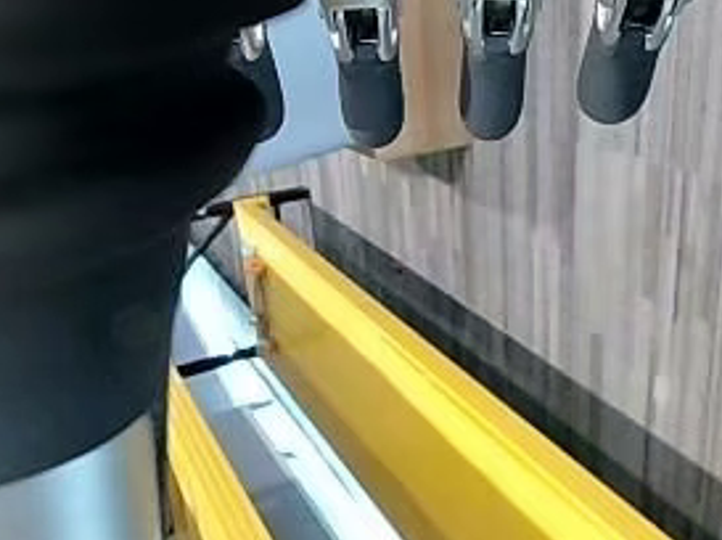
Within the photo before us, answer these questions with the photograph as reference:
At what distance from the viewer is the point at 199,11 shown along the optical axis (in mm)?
55

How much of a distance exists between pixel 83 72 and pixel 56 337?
0.062 feet

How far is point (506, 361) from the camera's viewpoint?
1220 millimetres

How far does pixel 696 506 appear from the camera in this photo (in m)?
0.896

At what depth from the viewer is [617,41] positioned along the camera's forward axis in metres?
0.152

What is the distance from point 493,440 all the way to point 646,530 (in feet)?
0.697

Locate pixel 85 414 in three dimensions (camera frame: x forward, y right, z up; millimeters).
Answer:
(65, -20, -11)

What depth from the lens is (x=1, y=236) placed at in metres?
0.054

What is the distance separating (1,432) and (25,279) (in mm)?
13

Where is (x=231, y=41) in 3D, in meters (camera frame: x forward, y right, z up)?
(0.061, -0.009, 0.016)

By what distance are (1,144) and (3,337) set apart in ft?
0.045

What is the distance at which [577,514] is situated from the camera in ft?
2.626

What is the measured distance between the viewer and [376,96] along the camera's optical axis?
188 millimetres

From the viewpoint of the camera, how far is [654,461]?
95.1 cm

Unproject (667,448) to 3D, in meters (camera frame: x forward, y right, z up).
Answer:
(0.919, 0.347, -0.202)

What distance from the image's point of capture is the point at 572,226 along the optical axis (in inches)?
39.10
